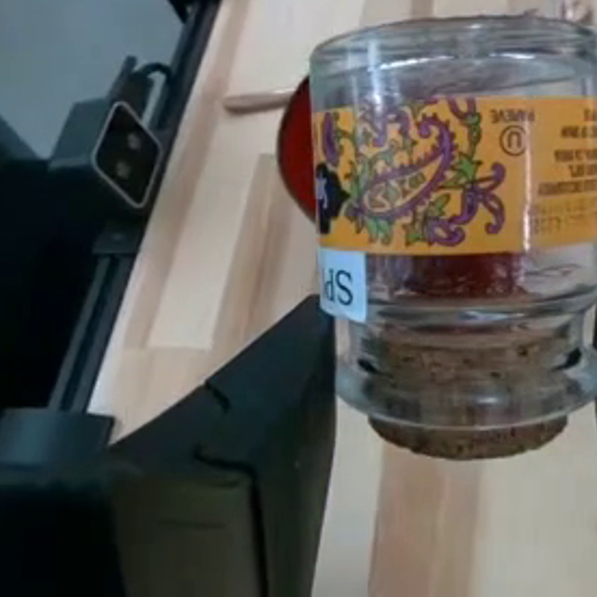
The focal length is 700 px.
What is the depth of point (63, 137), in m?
0.343
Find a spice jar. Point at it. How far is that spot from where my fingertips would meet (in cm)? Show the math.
Where the fingertips would meet: at (471, 329), depth ≈ 10.9 cm
Spice jar: at (457, 100), depth ≈ 8.1 cm
Forward = object depth − fingertip depth = 8.1 − 10.9 = -2.8 cm
Right of the fingertips ≈ -0.4 cm
Down from the fingertips ≈ -3.1 cm
Straight-line distance = √(forward² + right² + down²) = √((-2.8)² + (-0.4)² + (-3.1)²) = 4.2 cm
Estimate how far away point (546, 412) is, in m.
0.085
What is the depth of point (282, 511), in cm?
7.0
